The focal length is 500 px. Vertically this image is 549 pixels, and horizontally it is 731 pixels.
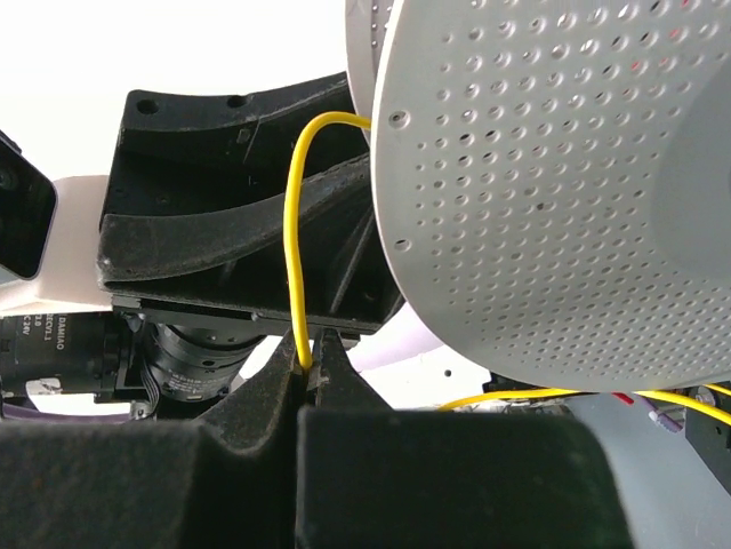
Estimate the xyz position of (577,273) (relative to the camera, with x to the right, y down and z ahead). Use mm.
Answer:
(50, 0, 120)

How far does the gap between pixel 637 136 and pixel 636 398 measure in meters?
0.520

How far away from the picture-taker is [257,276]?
16.5 cm

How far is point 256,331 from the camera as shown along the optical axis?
186mm

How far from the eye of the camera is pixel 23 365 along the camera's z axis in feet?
0.650

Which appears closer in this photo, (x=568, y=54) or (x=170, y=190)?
(x=568, y=54)

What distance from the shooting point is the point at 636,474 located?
0.588 metres

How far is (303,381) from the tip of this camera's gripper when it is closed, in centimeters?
4.8

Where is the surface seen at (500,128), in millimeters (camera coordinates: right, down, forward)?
(24, -26, 89)

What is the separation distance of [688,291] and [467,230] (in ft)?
0.220

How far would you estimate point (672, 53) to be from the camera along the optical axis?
8.4 cm

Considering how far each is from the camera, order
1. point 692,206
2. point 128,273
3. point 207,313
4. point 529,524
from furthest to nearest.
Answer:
point 207,313 → point 128,273 → point 692,206 → point 529,524

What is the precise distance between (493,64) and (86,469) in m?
0.079

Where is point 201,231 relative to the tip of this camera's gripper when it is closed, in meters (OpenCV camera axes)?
(-0.034, -0.032, 0.001)

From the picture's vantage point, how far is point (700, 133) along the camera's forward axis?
9.6cm

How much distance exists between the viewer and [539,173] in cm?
9.8

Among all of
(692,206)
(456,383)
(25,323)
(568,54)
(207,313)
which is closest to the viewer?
(568,54)

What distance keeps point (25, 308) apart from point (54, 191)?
0.044 meters

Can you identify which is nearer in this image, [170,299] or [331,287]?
[170,299]

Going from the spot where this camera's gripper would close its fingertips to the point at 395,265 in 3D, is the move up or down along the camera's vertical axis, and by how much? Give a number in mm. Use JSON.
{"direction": "up", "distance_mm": 21}

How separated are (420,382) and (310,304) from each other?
1.044 feet

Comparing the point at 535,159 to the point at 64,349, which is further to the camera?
the point at 64,349

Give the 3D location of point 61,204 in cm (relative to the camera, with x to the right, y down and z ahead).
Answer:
(-11.2, -2.6, 17.5)

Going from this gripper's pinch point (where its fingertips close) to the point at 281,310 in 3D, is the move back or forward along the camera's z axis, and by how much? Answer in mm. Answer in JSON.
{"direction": "forward", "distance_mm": 18}

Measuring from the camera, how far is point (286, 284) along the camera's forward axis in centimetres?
16.9

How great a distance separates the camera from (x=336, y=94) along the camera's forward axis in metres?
0.166

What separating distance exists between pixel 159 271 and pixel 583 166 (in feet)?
0.374
